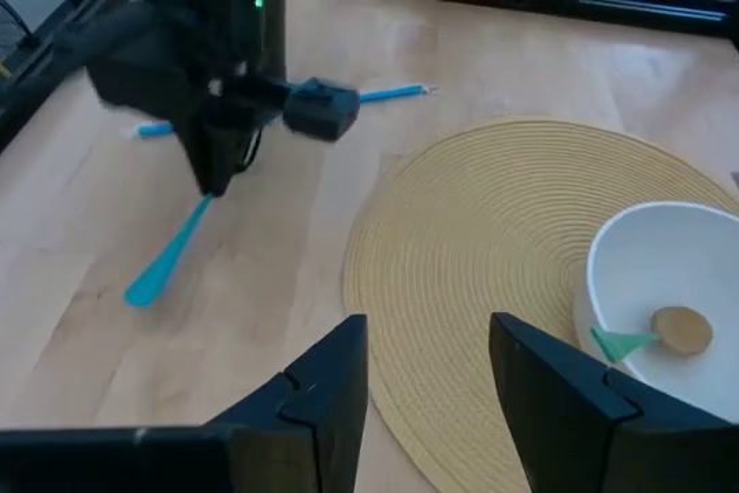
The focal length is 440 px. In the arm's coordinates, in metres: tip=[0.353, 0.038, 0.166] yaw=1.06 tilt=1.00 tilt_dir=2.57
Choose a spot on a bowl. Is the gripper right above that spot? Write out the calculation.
Bowl: pixel (678, 254)
Where the gripper would land: (374, 472)
Offset right in the image ≈ 0.201 m
Offset up in the image ≈ 0.129 m
Image right, in the arm's axes = (cos(yaw), sin(yaw)) = (cos(1.06), sin(1.06)) = (0.489, 0.872)
Image up, in the arm's axes = (-sin(yaw), cos(yaw)) = (-0.872, 0.489)
Move = offset right · image right + offset up · image up = 0.201 · (0.489, 0.872) + 0.129 · (-0.872, 0.489) = (-0.014, 0.238) m
Goal = tip + move = (0.353, 0.038) + (-0.014, 0.238) = (0.339, 0.276) m
Distance to move = √((-0.014)² + 0.238²) = 0.238 m
Lined up (within 0.02 m)? 0.238 ≥ 0.02, so no
